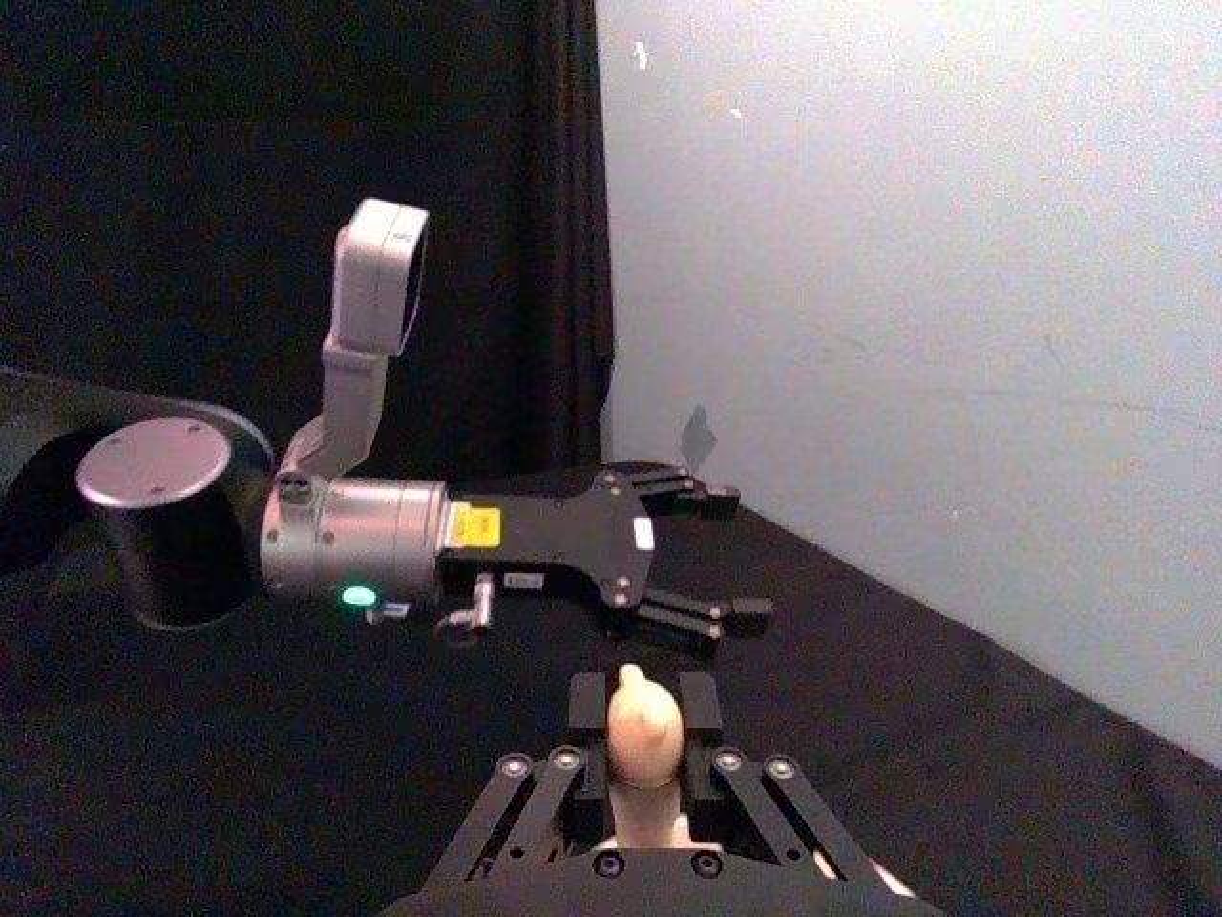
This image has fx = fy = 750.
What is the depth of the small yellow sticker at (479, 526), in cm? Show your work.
Physical size ~ 2.2 cm
Edge pixels: (452, 525), (500, 528)
Apparent size = sqrt((500 - 452)**2 + (528 - 525)**2) = 48 px
Distance from the camera = focal length * physical size / apparent size = 750 * 2.2 / 48 = 34.4 cm
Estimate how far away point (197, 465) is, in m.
0.315
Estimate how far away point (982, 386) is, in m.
0.507
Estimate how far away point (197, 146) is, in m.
0.762
